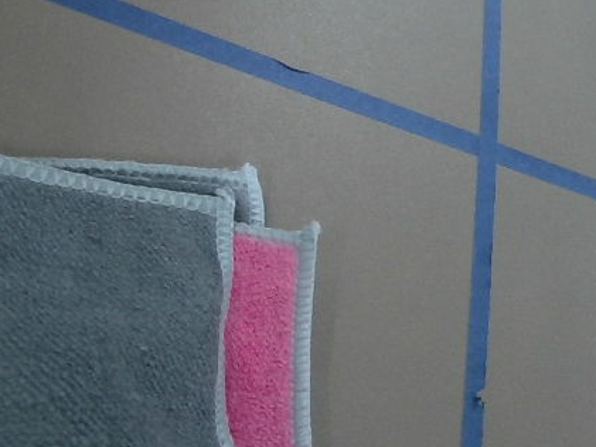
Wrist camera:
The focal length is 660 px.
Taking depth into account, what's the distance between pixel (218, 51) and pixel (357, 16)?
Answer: approximately 0.069 m
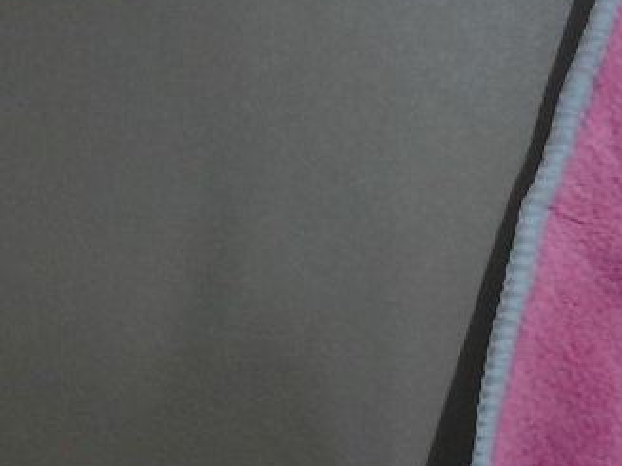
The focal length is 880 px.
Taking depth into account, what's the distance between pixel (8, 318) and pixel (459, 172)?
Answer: approximately 0.091 m
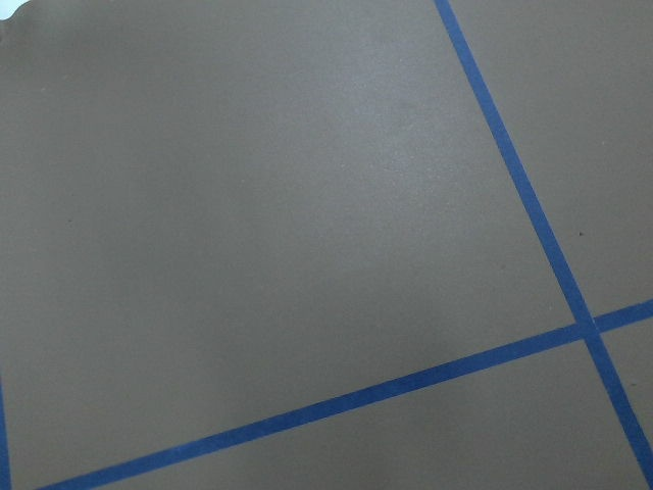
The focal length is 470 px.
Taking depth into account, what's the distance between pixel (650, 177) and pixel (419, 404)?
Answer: approximately 0.215 m
